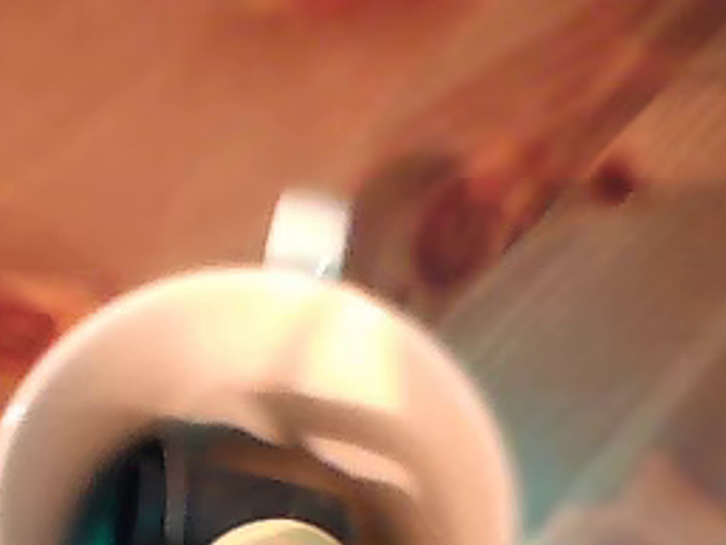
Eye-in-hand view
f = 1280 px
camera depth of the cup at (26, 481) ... 7.7 in
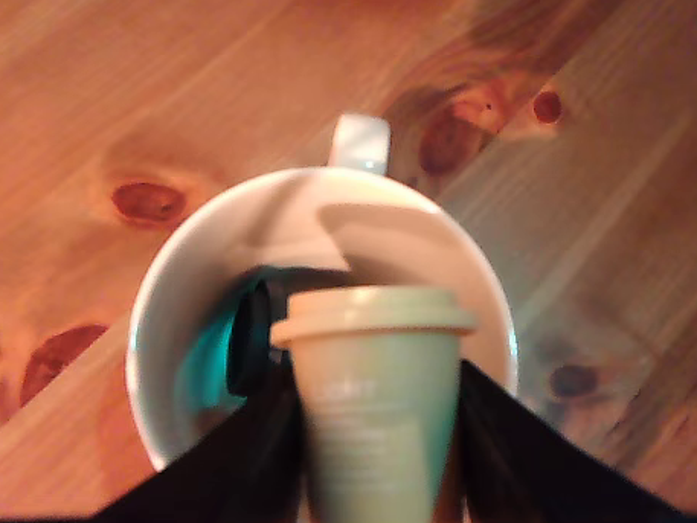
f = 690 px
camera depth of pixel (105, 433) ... 8.2 in
